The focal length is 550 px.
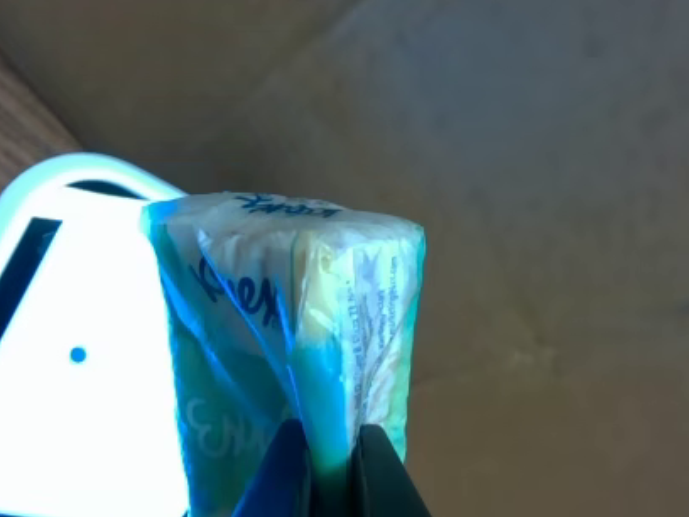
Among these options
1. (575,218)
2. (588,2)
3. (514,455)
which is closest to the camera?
(588,2)

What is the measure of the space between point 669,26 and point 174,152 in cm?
18.1

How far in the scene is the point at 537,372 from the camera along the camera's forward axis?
21.9cm

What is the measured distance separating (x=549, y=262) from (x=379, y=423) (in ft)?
0.387

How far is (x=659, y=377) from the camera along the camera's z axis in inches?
7.80

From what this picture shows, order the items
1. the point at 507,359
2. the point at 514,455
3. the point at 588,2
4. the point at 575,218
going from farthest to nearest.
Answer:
the point at 514,455 > the point at 507,359 > the point at 575,218 > the point at 588,2

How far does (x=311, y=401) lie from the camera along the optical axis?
0.078 metres

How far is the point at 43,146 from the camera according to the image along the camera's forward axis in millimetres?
227

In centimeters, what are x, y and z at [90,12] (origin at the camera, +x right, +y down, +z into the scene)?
(-9.7, -9.4, 20.6)

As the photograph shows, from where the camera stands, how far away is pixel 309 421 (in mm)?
79

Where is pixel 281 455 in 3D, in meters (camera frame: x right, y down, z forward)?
(-0.009, 0.028, 0.079)

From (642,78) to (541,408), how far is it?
0.139 meters

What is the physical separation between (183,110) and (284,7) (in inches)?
2.51

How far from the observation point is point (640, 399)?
0.207 metres

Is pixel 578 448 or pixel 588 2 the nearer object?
pixel 588 2

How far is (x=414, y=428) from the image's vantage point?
0.268 meters

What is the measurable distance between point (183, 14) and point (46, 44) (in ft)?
0.242

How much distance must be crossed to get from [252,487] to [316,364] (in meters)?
0.018

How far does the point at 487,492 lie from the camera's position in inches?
10.83

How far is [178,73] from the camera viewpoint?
20.7 centimetres

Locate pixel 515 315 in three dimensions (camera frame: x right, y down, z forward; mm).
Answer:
(65, 22, 208)

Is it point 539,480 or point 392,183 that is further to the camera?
point 539,480

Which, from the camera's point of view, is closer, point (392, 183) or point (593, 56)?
point (593, 56)
